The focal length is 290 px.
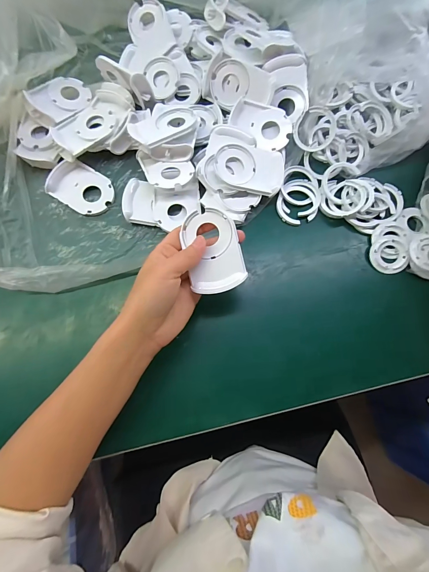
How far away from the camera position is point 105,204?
36.7cm

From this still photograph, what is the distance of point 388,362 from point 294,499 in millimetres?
178

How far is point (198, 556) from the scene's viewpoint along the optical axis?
0.734 feet

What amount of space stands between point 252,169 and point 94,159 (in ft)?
0.695

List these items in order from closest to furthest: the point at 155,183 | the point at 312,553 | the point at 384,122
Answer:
the point at 312,553 < the point at 155,183 < the point at 384,122

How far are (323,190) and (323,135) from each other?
0.268 ft

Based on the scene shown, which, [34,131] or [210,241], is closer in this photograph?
[210,241]

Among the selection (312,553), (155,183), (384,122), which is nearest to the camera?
(312,553)

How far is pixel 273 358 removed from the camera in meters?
0.330

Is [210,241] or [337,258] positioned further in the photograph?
[337,258]

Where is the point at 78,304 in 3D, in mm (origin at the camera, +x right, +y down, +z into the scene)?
(-158, 21, 336)

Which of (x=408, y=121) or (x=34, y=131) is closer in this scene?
(x=408, y=121)

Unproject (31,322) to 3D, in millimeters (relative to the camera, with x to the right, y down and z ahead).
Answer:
(-209, 42, 330)

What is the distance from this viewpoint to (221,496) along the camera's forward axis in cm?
36.8

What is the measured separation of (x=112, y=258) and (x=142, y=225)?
2.15 inches

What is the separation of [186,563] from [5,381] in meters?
0.250

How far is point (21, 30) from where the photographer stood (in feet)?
1.160

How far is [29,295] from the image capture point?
33.2cm

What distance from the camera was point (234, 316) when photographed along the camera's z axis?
1.083 ft

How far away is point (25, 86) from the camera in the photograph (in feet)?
1.264

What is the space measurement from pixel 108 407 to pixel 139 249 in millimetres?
181

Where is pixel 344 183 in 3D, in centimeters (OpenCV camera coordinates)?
(16.2, -12.8, 36.1)

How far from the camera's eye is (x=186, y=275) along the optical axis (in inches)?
11.79
